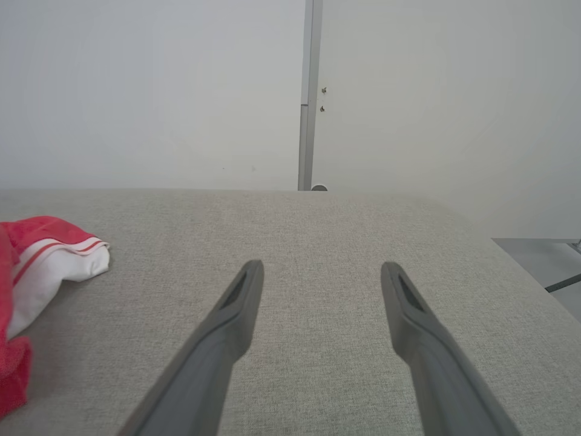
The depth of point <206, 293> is 0.246 m.
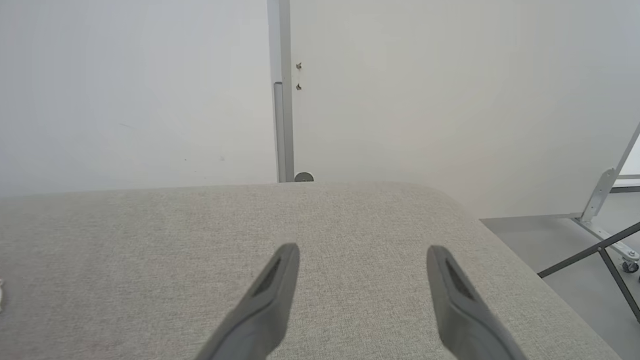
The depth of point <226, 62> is 0.543 m.
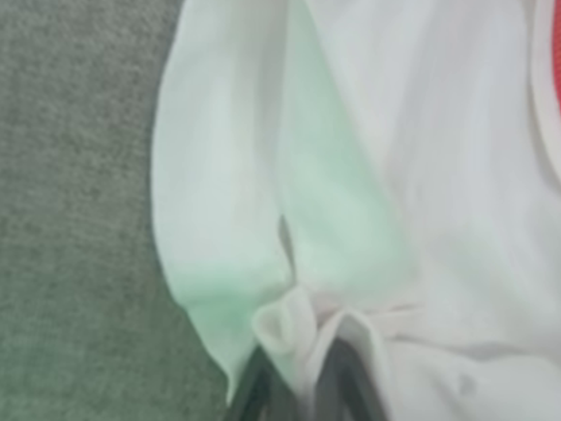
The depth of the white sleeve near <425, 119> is 0.100 m.
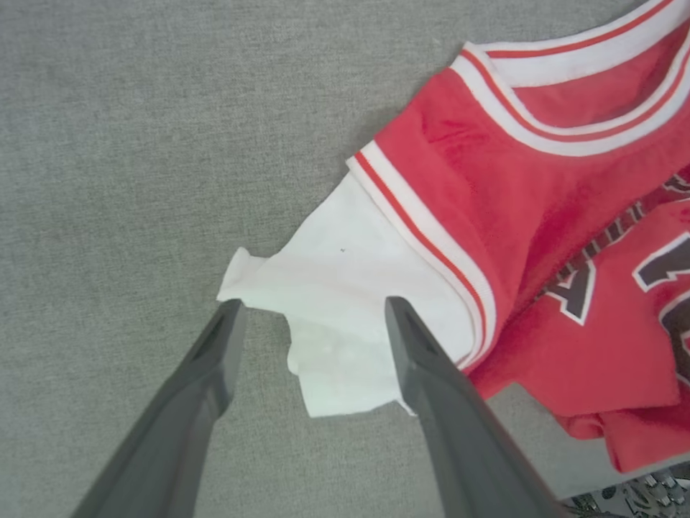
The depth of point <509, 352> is 0.162 m.
